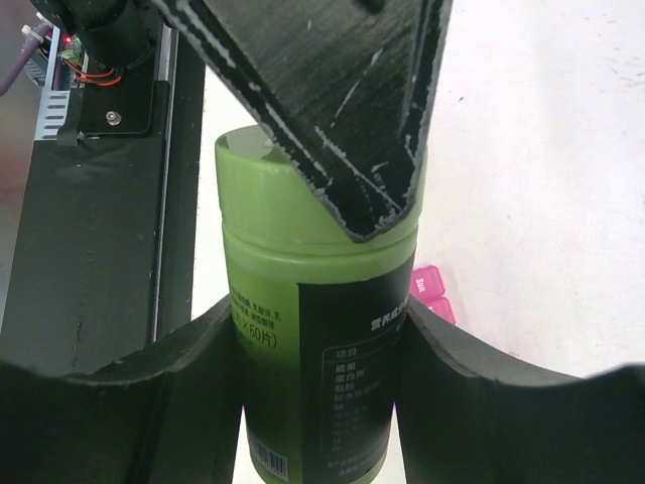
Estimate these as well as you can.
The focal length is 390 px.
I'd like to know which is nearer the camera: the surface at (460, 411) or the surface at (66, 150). The surface at (460, 411).
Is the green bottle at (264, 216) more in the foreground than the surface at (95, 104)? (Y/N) Y.
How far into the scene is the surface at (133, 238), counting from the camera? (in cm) 37 cm.
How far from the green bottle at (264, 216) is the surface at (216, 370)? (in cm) 4 cm.
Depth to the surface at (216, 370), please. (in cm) 10 cm.
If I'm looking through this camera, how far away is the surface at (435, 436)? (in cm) 9 cm.
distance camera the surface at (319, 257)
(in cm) 8 cm.
